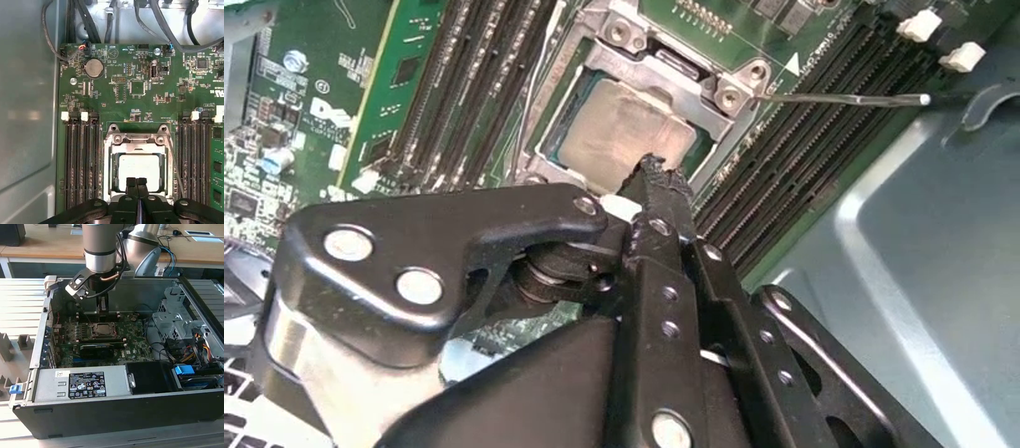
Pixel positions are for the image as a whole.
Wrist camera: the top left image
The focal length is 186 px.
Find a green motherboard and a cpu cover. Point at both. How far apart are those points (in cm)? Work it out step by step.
Green motherboard: at (131, 98), depth ≈ 20.9 cm
Cpu cover: at (136, 138), depth ≈ 20.0 cm
Difference in the image plane ≈ 4.5 cm
Depth difference = 20.9 - 20.0 = 0.9 cm
Distance = √(difference in the image plane² + depth difference²) = √(4.5² + 0.9²) = 4.6 cm
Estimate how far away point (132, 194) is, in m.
0.122
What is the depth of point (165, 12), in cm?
22.6
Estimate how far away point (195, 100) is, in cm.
20.9
